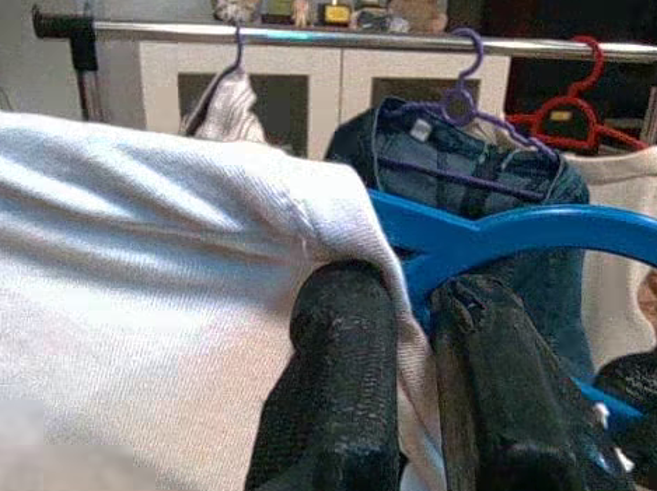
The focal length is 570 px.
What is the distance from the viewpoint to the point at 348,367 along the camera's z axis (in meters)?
0.068

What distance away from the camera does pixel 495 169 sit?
625 millimetres

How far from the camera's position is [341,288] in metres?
0.083

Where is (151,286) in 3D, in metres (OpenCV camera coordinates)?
(-0.033, 0.008, 0.110)

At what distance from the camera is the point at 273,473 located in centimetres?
6.1

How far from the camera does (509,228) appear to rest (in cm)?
10.0

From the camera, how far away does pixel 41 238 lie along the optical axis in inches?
4.32

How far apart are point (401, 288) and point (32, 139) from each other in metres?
0.067

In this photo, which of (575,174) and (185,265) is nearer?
(185,265)

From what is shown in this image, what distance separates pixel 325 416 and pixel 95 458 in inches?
3.18

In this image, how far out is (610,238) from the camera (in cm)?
9.8

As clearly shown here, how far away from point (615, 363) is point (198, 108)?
2.037 ft

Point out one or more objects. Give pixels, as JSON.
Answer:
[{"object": "hanger", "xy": [568, 230]}]

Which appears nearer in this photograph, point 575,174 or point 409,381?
point 409,381

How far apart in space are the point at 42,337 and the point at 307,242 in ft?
0.214

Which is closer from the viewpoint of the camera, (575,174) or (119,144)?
(119,144)

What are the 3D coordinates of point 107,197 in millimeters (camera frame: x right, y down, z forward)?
(-39, -8, 101)

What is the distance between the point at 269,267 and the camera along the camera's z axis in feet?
0.328
